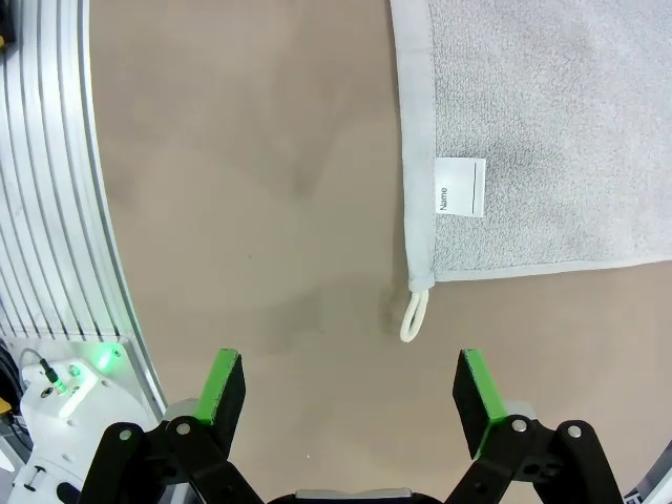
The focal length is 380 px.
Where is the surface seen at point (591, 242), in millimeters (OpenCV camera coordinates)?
(164, -12, 209)

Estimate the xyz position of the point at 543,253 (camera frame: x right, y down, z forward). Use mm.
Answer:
(127, -4, 212)

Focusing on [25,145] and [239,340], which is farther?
[25,145]

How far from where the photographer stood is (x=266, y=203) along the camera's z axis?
7.78 inches

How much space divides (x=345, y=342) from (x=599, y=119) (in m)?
0.210

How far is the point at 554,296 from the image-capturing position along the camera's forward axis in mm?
225

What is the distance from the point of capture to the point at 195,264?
8.31 inches

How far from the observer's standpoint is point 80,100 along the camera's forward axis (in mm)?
292

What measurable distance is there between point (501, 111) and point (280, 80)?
0.115 metres

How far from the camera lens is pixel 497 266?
0.704 ft

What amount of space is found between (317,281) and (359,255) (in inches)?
1.12

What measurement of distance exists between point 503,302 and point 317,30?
0.625ft

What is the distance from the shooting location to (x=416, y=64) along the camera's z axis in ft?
0.555

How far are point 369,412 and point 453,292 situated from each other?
10.9 centimetres

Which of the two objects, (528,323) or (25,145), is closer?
(528,323)

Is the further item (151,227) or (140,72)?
(151,227)

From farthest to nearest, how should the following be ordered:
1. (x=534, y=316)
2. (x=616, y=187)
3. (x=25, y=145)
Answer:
(x=25, y=145) → (x=534, y=316) → (x=616, y=187)

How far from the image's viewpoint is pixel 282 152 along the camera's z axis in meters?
0.187

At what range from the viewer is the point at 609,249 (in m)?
0.211

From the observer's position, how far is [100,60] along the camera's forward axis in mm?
160

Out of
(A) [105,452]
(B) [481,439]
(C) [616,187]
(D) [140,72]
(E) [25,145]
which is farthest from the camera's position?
(E) [25,145]

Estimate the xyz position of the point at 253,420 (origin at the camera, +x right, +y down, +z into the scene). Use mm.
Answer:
(-63, 119, 264)

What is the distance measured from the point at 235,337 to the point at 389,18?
0.203 meters
